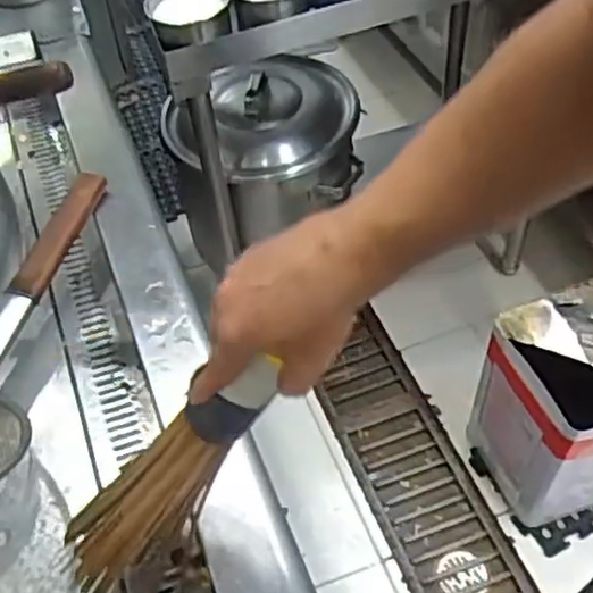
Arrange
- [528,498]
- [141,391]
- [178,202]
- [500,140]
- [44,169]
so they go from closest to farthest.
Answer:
[500,140], [141,391], [44,169], [528,498], [178,202]

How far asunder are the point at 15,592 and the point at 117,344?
27.3 centimetres

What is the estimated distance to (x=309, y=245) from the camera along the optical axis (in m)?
0.447

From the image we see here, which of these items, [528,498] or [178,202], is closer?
[528,498]

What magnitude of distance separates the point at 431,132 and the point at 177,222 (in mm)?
1493

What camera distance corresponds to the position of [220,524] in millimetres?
660

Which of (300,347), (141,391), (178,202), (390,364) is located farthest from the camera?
(178,202)

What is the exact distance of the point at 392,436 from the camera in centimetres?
156.1

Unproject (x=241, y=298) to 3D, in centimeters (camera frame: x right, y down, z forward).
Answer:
(-3.2, 0.1, 44.5)

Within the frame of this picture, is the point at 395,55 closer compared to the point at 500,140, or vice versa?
the point at 500,140

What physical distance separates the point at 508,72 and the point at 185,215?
1.531 m

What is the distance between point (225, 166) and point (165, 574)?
0.800 metres

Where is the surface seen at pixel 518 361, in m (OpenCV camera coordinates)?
(0.346, 0.102, 1.220)

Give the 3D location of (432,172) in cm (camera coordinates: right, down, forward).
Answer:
(7.3, -6.7, 41.8)

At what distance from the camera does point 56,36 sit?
1.083 m

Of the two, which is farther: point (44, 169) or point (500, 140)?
point (44, 169)

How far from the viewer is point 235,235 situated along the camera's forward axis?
4.520ft

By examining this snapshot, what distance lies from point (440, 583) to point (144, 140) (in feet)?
4.316

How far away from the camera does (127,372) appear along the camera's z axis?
0.806 metres

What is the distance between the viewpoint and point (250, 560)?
2.098ft

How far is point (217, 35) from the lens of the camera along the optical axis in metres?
1.050

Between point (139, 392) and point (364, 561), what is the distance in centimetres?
77.8

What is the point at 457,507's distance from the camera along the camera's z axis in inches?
57.61
